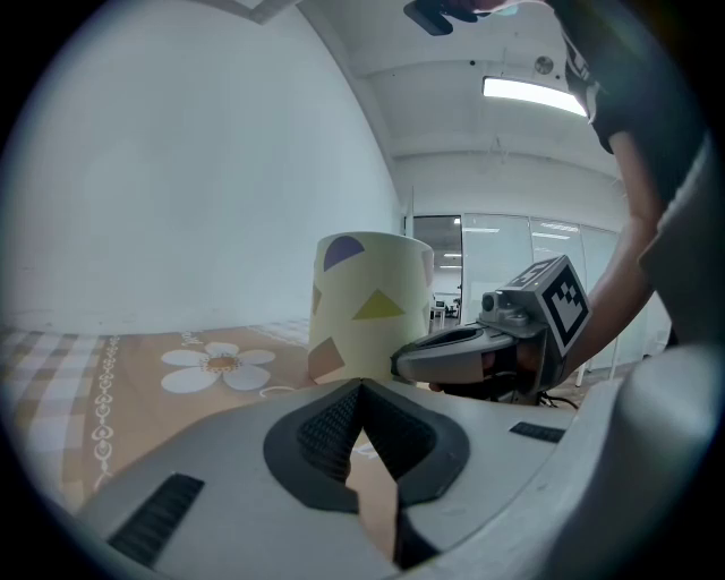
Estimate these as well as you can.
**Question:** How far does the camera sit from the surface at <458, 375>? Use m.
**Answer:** 0.119 m

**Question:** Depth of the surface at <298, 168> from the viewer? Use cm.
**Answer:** 55.8 cm

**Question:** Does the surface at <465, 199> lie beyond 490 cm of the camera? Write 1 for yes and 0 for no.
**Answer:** 0

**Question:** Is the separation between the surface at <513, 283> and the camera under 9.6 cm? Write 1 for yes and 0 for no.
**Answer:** 0

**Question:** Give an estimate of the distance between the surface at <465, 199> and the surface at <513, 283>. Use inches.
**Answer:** 115.3 in

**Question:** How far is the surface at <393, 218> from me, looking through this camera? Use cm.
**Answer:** 207.4 cm

